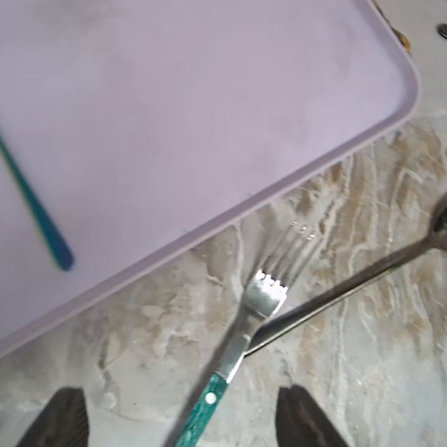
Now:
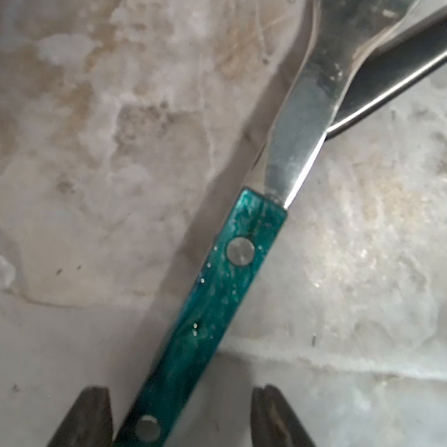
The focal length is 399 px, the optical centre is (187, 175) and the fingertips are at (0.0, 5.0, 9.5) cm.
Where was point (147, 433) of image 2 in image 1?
out of view
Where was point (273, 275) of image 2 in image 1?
[222, 412]
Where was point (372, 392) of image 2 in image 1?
out of view
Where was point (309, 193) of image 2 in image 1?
[237, 378]
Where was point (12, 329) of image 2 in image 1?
[110, 429]
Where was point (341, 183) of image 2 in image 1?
[249, 375]
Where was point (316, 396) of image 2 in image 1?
out of view
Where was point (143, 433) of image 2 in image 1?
out of view
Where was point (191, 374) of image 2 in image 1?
out of view
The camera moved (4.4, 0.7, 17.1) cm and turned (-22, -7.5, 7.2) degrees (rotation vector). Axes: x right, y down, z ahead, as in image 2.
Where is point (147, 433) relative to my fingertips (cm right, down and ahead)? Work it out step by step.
In image 1: out of view, so can't triangulate
Depth ~ 9.6 cm
Right of the camera ~ -1.0 cm
Down from the camera ~ 5.8 cm
From the fingertips = (right, down, depth) - fingertips = (-1.0, 5.8, 9.6) - (0.0, 5.0, 9.5) = (-1.0, 0.8, 0.1) cm
If I closed now, would that point be between the fingertips? yes
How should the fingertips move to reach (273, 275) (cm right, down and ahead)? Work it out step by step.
In image 1: (222, 412)
Lens distortion: small, but non-square pixels can throw off triangulation
Depth ~ 9.7 cm
Right of the camera = (x - centre x) * depth / focal length = (273 - 187) * 9.7 / 399 = 2.1 cm
Down from the camera = (y - centre y) * depth / focal length = (275 - 175) * 9.7 / 399 = 2.4 cm
From the fingertips = (right, down, depth) - fingertips = (2.1, 2.4, 9.7) - (0.0, 5.0, 9.5) = (2.1, -2.6, 0.2) cm
If I closed now, would that point be between the fingertips? no
